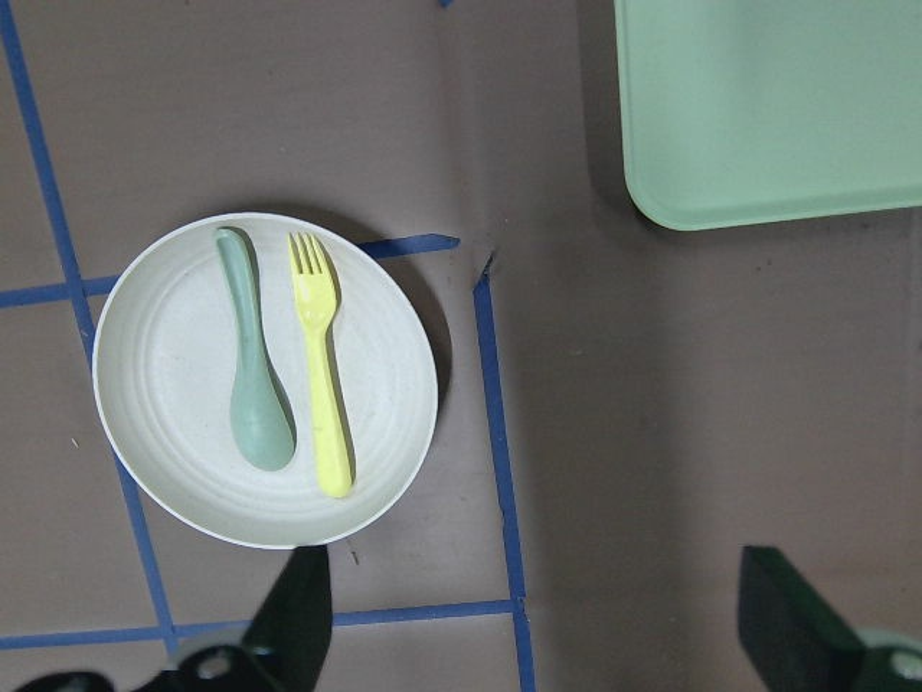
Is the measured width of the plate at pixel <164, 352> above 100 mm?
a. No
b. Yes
b
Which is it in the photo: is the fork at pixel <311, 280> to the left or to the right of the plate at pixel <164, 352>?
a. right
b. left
a
